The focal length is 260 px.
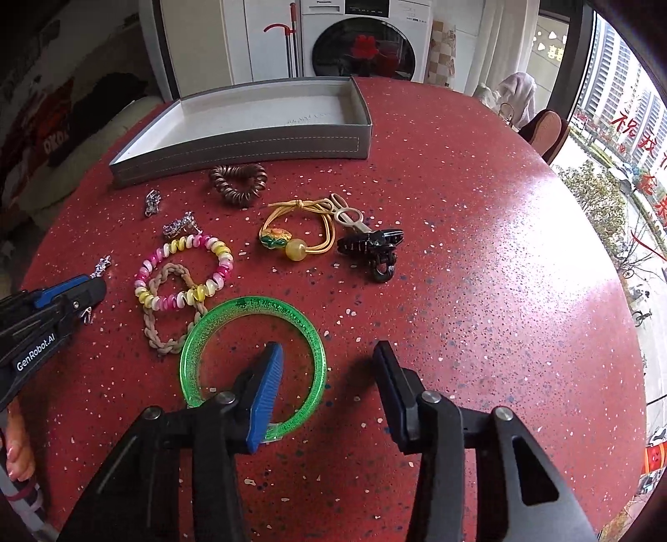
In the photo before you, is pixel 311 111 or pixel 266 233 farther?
pixel 311 111

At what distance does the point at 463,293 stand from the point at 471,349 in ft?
0.120

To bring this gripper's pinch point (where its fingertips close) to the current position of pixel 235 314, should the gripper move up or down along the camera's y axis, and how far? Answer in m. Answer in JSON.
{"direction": "up", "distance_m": 0.020}

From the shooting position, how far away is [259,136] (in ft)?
0.633

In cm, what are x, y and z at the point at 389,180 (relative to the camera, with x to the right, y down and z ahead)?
(5.4, -8.9, 20.2)

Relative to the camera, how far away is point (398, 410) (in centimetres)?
7.3

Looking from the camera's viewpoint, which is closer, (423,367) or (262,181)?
(423,367)

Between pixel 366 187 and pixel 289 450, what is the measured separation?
0.190 m

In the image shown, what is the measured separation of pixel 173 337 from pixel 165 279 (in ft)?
0.139

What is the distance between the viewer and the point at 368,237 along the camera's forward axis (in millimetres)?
148

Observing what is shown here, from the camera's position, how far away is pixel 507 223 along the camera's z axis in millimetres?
181

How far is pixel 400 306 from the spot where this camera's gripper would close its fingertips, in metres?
0.049

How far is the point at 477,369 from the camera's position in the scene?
0.121m

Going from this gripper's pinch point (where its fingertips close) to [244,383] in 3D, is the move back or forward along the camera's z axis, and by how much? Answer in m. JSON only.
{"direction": "back", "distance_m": 0.042}

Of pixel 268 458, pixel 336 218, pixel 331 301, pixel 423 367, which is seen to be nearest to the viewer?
pixel 268 458

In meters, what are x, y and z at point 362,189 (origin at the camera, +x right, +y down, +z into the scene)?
(0.029, -0.076, 0.194)

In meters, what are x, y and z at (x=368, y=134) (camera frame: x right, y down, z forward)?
(0.037, -0.131, 0.195)

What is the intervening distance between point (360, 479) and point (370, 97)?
18.04 inches

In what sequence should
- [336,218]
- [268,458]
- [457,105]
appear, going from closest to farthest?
1. [268,458]
2. [336,218]
3. [457,105]

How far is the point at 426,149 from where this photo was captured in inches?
9.30

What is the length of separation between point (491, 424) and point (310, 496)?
0.285 feet

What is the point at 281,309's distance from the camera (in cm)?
13.0

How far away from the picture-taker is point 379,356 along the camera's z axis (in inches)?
4.23

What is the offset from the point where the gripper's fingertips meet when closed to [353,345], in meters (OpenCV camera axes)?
(0.013, -0.005, 0.002)

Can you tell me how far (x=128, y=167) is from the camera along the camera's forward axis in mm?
196

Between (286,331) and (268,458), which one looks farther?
(286,331)

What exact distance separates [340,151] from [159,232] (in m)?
0.173
